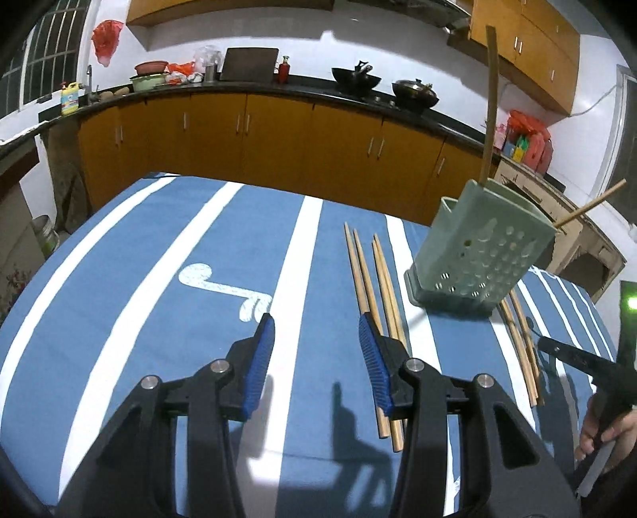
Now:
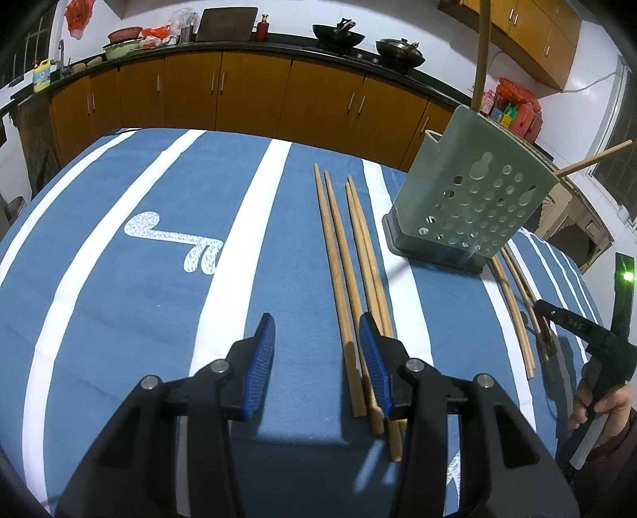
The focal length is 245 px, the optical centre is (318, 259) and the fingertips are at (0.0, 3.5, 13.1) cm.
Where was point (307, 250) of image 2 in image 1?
[341, 302]
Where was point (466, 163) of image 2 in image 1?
[474, 229]
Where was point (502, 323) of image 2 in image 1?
[508, 359]
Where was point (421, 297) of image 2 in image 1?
[437, 342]
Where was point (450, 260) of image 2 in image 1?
[463, 308]
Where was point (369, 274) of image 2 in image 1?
[393, 323]
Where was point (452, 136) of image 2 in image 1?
[462, 209]
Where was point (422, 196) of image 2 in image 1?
[438, 256]
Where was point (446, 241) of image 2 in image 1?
[459, 292]
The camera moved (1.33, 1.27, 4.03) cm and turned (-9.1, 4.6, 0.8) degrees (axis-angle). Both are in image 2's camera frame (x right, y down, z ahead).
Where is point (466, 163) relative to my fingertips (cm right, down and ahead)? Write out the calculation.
In image 1: (474, 229)
Lens distortion: too large to triangulate
Depth by eye ≈ 14.5 cm
Right of the camera ≈ 10.8 cm
Down from the camera ≈ -7.1 cm
Offset = (right, down, depth) − fingertips = (10.8, -7.1, 14.5) − (0.0, 3.5, 13.1) = (10.8, -10.6, 1.4) cm
If I closed now, would that point be between the fingertips? no
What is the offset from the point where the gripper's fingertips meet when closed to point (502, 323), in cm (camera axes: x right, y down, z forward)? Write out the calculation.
In image 1: (508, 359)
Lens distortion: too large to triangulate
Depth by eye ≈ 19.7 cm
Right of the camera ≈ 19.4 cm
Down from the camera ≈ 6.7 cm
Offset = (right, down, depth) − fingertips = (19.4, 6.7, 19.7) − (0.0, 3.5, 13.1) = (19.4, 3.2, 6.6) cm
If I closed now, would that point be between the fingertips? no
